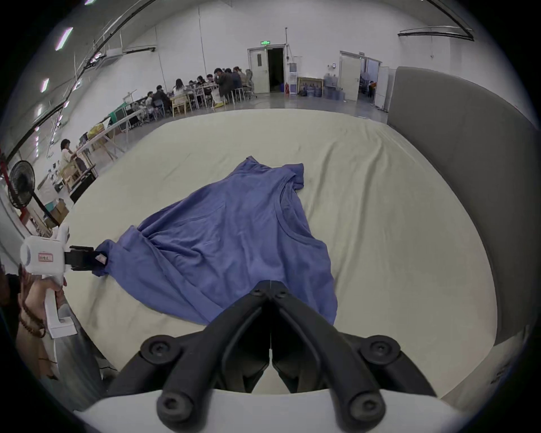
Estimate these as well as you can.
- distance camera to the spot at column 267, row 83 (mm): 5107
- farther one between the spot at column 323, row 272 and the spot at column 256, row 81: spot at column 256, row 81
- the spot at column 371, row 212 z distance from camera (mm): 318
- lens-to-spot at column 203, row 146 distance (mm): 596
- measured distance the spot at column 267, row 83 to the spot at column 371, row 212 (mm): 7281
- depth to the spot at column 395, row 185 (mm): 383
